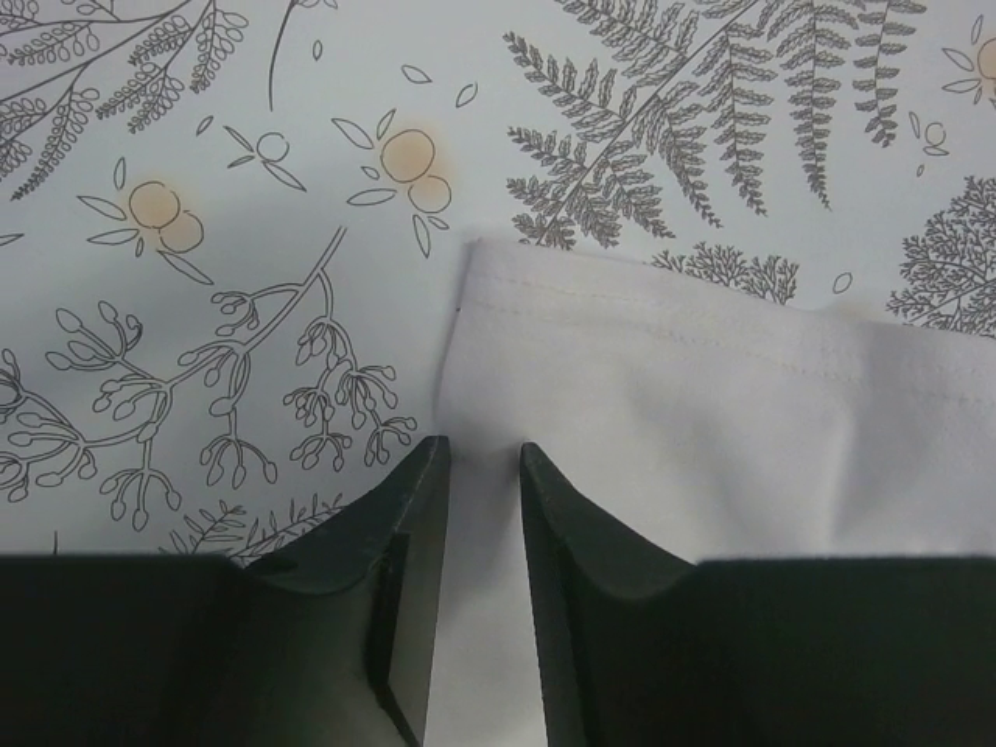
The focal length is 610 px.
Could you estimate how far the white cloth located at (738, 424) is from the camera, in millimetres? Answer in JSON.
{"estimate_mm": 157}
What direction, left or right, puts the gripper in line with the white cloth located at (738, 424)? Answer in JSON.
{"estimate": "right"}
